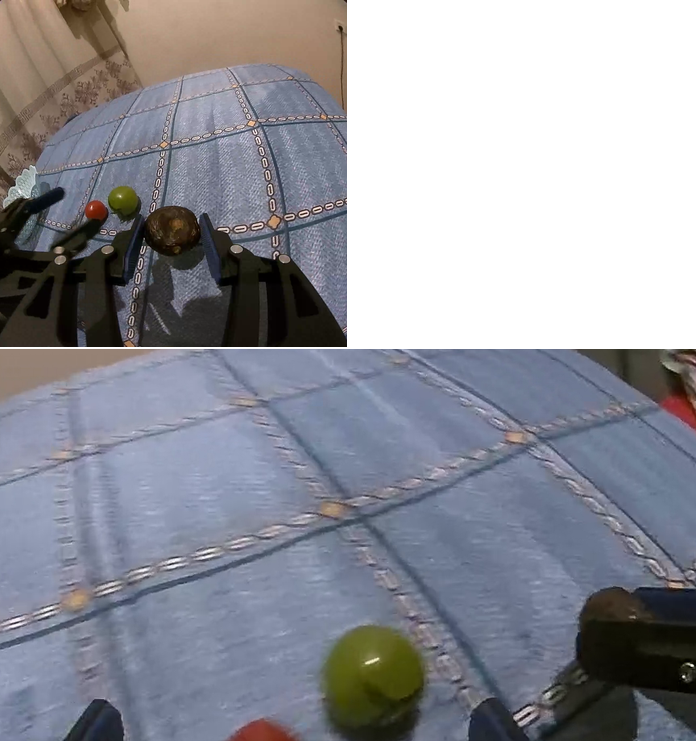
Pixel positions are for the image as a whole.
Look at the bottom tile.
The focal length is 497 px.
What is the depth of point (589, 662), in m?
0.128
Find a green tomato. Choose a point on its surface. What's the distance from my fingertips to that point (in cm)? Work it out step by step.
Where the fingertips would meet: at (291, 703), depth ≈ 13.1 cm
Green tomato: at (372, 675), depth ≈ 14.6 cm
Ahead = object depth - fingertip depth = 14.6 - 13.1 = 1.5 cm
Right of the fingertips ≈ 2.4 cm
Down from the fingertips ≈ -0.4 cm
Distance = √(ahead² + right² + down²) = √(1.5² + 2.4² + (-0.4)²) = 2.9 cm
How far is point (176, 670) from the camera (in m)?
0.183
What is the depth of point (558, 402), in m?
0.301
